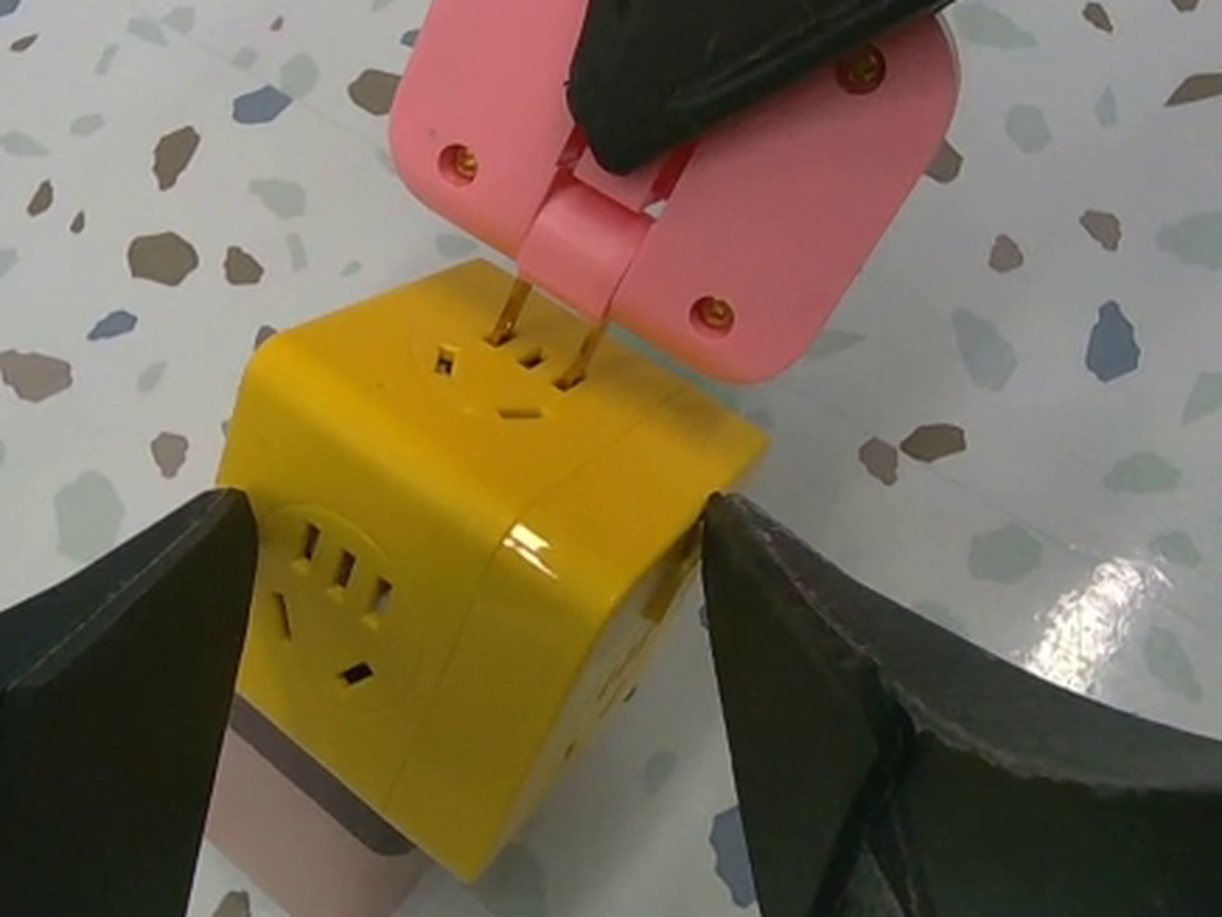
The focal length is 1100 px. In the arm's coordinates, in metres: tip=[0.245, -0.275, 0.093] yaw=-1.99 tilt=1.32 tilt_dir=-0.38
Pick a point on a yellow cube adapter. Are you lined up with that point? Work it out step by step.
Yellow cube adapter: pixel (477, 525)
Going straight down, the gripper lands at: (476, 517)
Offset right in the image ≈ 0.003 m
Offset up in the image ≈ -0.006 m
Image right, in the arm's axes = (cos(yaw), sin(yaw)) = (cos(-1.99), sin(-1.99)) = (-0.407, -0.913)
Image up, in the arm's axes = (-sin(yaw), cos(yaw)) = (0.913, -0.407)
Move = offset right × image right + offset up × image up = 0.003 × (-0.407, -0.913) + (-0.006) × (0.913, -0.407) = (-0.007, 0.000) m
Target = tip + move = (0.245, -0.275) + (-0.007, 0.000) = (0.238, -0.275) m
Distance to move = √((-0.007)² + 0.000²) = 0.007 m
Lined up (within 0.02 m)? 0.007 < 0.02, so yes
